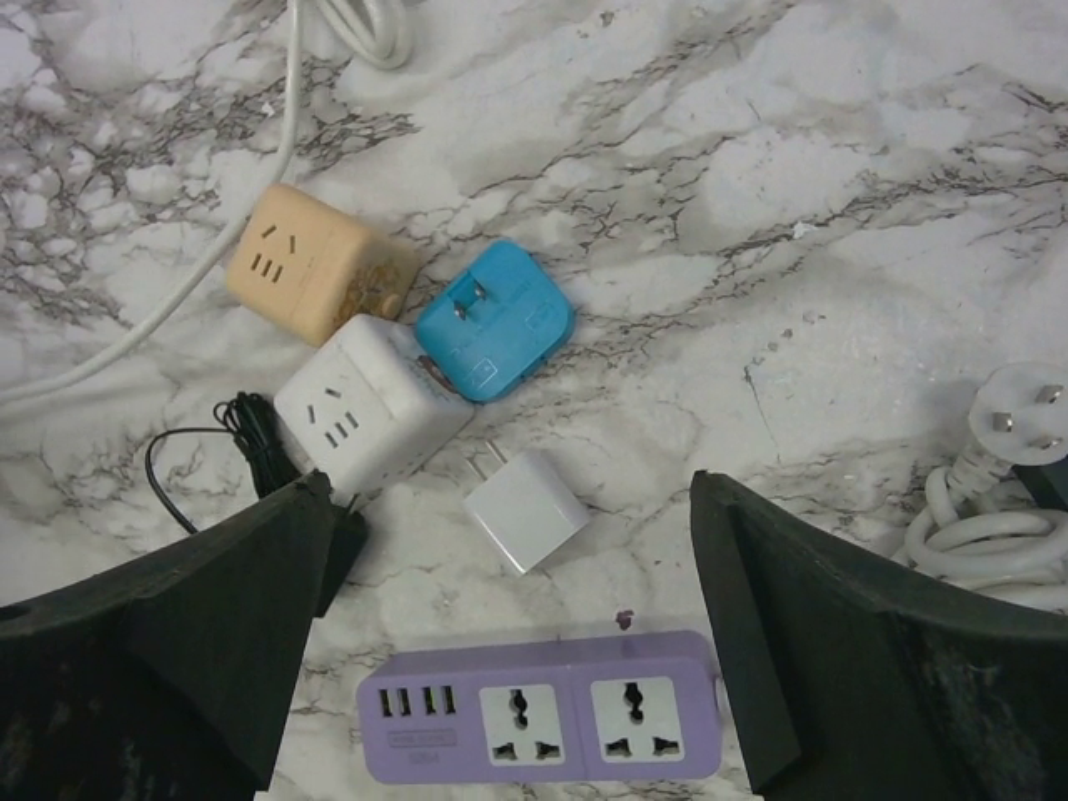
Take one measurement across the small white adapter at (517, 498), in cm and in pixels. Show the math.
Actual size ≈ 3.9 cm
Edge pixels: (482, 527), (552, 471)
Size in pixels = √((552 - 482)² + (527 - 471)²) = 90 px
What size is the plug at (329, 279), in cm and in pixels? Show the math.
Actual size ≈ 7.4 cm
Edge pixels: (242, 236), (398, 314)
Size in pixels = √((398 - 242)² + (314 - 236)²) = 174 px
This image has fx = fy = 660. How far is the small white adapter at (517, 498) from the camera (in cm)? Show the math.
Depth = focal length × actual size / size in pixels = 660 × 3.9 / 90 = 28.6 cm
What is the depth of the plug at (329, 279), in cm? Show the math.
Depth = focal length × actual size / size in pixels = 660 × 7.4 / 174 = 28.1 cm
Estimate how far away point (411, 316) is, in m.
0.325
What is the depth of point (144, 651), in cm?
7.9
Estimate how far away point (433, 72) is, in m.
0.324
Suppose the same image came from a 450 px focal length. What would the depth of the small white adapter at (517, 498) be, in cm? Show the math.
Depth = focal length × actual size / size in pixels = 450 × 3.9 / 90 = 19.5 cm
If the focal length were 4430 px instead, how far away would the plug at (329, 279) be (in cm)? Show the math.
Depth = focal length × actual size / size in pixels = 4430 × 7.4 / 174 = 188.4 cm
